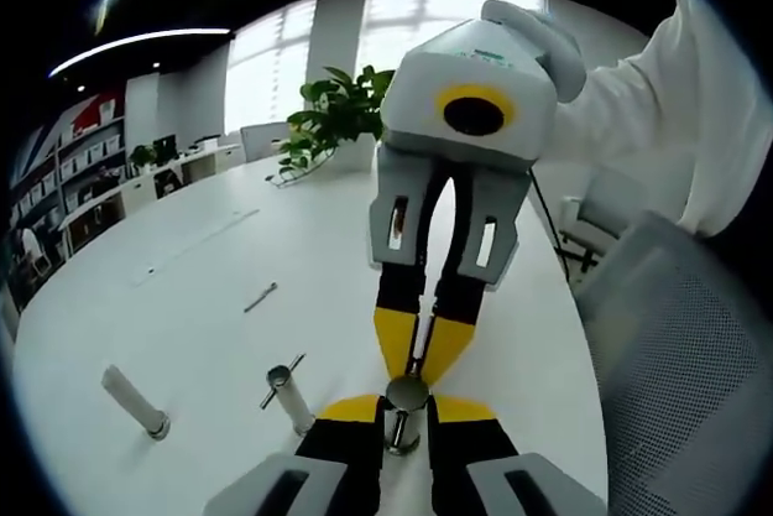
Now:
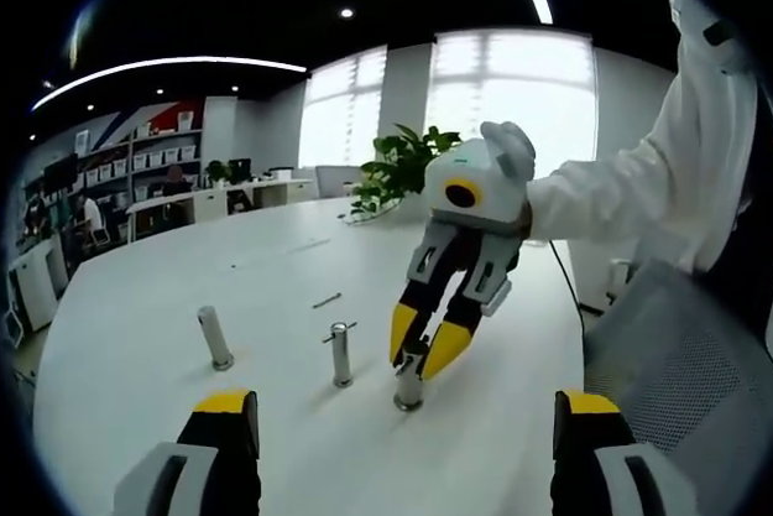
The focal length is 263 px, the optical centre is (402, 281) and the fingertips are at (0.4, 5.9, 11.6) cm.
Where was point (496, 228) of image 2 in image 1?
[512, 165]
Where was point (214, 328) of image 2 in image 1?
[127, 391]
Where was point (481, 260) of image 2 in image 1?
[477, 214]
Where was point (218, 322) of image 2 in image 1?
[129, 382]
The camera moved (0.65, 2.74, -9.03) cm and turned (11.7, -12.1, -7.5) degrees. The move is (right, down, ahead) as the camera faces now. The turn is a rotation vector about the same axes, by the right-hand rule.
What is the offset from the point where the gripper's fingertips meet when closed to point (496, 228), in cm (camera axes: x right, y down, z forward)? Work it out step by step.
In image 1: (512, 165)
Lens distortion: noticeable, but triangulation still works here
Corrected for the turn = (512, 165) rotated by (-11.7, 12.1, 7.5) degrees = (587, 234)
Parallax in x = 587 - 496 = 91 px
Pixels from centre = 587 - 402 = 185 px
Depth = (focal length * move right - pixels from centre * move ahead) / parallax = (263 * 0.65 - 185 * (-9.03)) / 91 = (170.95 - (-1670.55)) / 91 = 1841.5 / 91 = 20.2 cm
Right of the camera: about 7.7 cm
Down from the camera: about -4.3 cm
From the fingertips = (right, down, depth) - fingertips = (7.7, -4.3, 20.2) - (0.4, 5.9, 11.6) = (7.3, -10.2, 8.6) cm
Would the fingertips close on that exact spot? no
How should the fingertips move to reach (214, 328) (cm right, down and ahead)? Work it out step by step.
In image 1: (127, 391)
Lens distortion: too large to triangulate
Estimated depth: about 19.8 cm
Right of the camera: about -17.6 cm
Down from the camera: about 4.4 cm
From the fingertips = (right, down, depth) - fingertips = (-17.6, 4.4, 19.8) - (0.4, 5.9, 11.6) = (-18.0, -1.5, 8.2) cm
Would the fingertips close on that exact spot? no
